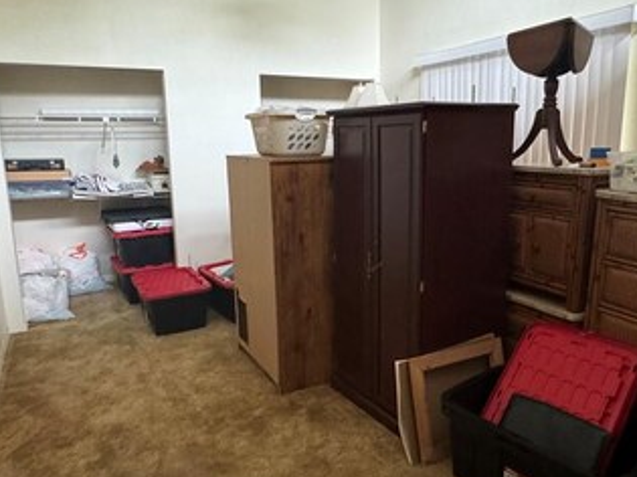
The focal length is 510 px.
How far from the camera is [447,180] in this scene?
6.73 ft

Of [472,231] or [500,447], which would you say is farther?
[472,231]

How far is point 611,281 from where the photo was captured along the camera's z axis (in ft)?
6.23

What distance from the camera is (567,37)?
2.20m

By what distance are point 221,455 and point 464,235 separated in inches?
55.5

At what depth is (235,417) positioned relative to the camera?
2.49 metres

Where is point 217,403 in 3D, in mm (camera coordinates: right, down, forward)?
(-512, 847, 2626)

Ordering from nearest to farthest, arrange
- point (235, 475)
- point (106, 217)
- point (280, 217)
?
1. point (235, 475)
2. point (280, 217)
3. point (106, 217)

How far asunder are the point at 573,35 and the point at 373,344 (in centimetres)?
165

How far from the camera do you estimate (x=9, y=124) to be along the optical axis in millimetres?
3978

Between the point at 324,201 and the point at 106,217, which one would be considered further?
the point at 106,217

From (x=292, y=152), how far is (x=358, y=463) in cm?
149

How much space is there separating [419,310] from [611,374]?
28.9 inches

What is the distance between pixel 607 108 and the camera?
2.73 metres

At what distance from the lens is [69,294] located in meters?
4.31

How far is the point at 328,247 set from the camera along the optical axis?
105 inches

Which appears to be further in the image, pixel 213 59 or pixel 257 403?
pixel 213 59

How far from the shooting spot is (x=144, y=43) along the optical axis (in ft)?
12.6

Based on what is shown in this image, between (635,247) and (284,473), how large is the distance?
5.30 feet

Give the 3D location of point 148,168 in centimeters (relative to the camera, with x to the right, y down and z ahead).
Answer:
(-144, -59, 441)

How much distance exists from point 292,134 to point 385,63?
8.17 feet

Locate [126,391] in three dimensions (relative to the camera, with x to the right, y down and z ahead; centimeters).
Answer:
(-103, 83, 279)

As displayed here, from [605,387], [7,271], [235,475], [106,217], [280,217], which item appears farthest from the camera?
[106,217]
